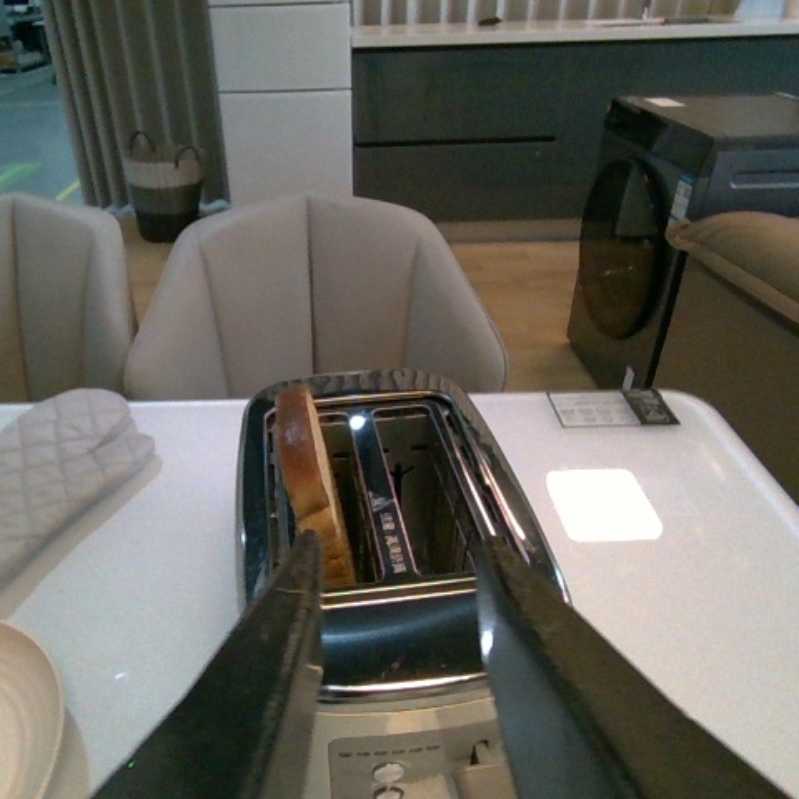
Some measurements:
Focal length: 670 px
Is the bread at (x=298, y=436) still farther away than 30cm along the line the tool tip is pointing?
no

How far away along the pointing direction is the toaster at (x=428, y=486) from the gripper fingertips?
29.3cm

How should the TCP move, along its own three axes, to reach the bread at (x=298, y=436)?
left by 3.0cm; down by 11.2cm; forward by 20.8cm

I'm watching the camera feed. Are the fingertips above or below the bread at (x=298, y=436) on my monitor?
below

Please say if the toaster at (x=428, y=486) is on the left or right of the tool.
right

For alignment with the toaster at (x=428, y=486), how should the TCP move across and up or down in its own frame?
right by 5.1cm; down by 20.7cm

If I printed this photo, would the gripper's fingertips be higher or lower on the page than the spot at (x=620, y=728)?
higher

